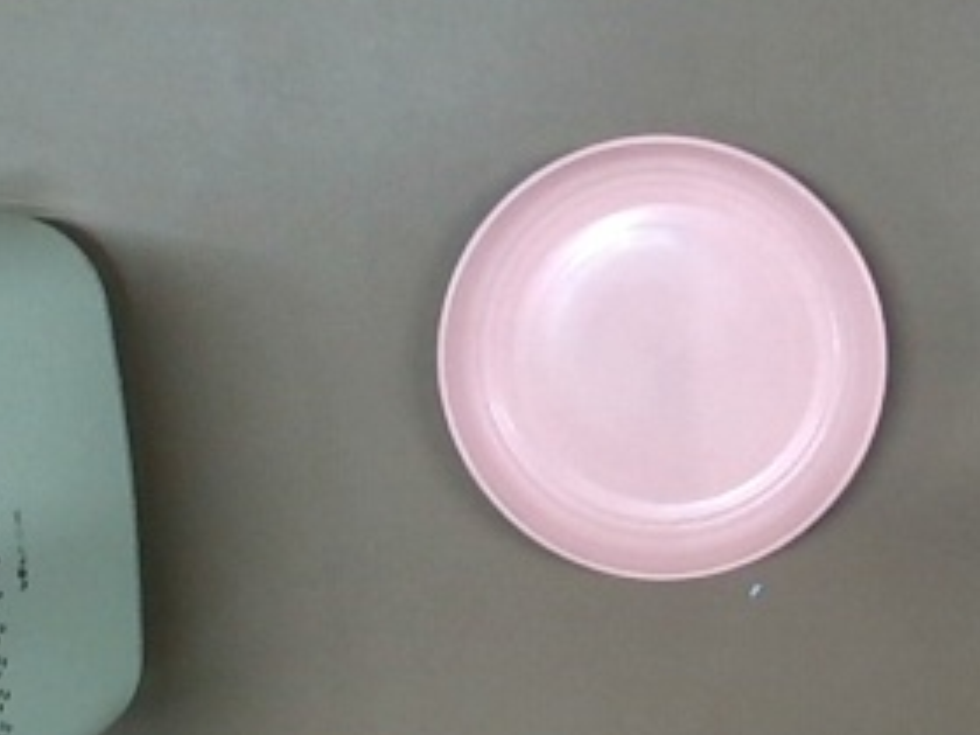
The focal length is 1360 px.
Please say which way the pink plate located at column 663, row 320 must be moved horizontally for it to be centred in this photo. left
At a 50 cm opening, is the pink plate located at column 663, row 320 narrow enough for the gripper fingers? yes
